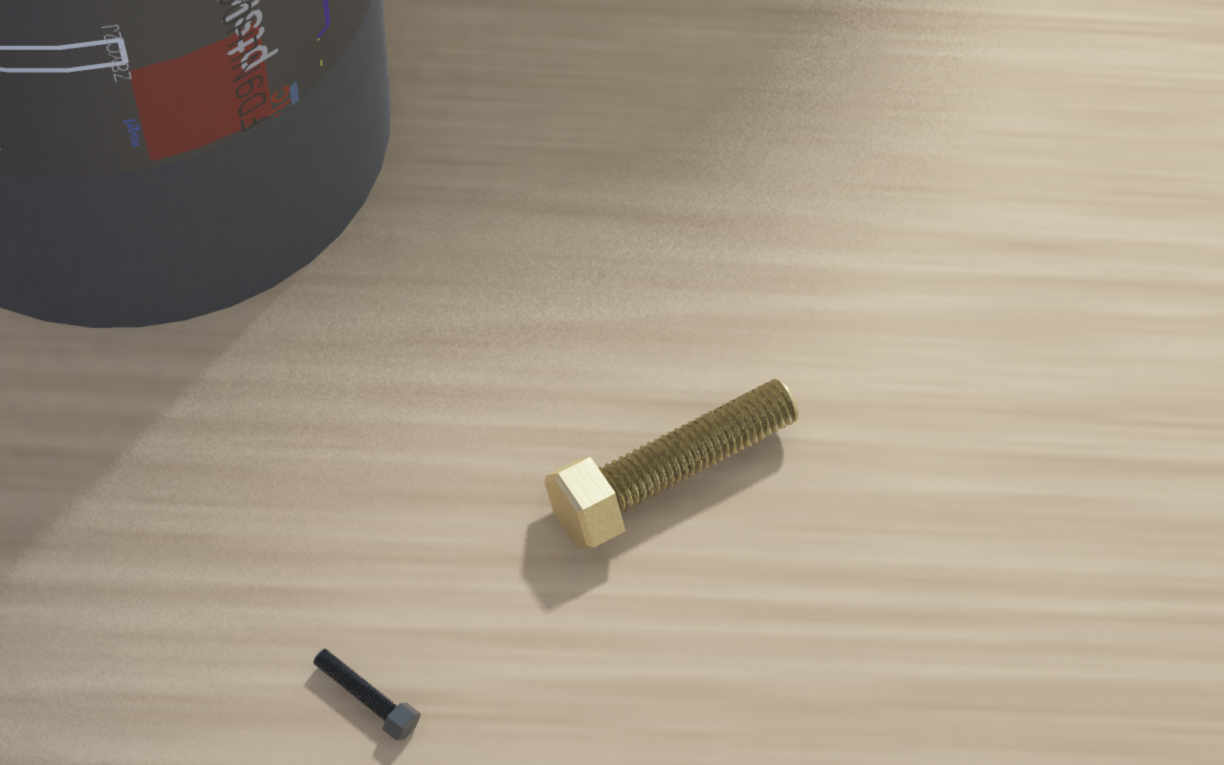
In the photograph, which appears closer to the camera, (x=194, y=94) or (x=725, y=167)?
(x=194, y=94)

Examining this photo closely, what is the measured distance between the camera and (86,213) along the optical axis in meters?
0.303

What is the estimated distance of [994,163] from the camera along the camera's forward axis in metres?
0.355

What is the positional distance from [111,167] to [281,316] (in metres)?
0.046

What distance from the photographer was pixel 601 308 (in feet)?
1.099

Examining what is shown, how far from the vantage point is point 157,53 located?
0.277 metres

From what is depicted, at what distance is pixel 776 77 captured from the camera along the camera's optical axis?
0.363m

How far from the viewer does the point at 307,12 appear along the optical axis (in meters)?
0.293

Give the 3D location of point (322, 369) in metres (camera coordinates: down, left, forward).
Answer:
(-0.002, 0.047, 0.326)

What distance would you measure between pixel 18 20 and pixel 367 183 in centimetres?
8.6

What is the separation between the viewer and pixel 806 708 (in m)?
0.299

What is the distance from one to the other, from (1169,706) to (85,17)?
0.184 metres

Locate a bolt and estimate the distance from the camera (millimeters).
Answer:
[370, 696], 293 millimeters

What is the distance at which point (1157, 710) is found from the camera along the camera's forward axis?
0.301 m

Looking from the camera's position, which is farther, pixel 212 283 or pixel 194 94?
pixel 212 283

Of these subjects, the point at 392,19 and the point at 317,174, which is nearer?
the point at 317,174

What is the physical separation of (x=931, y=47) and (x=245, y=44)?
139 mm

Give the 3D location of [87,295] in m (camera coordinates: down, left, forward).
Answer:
(-0.014, 0.083, 0.321)
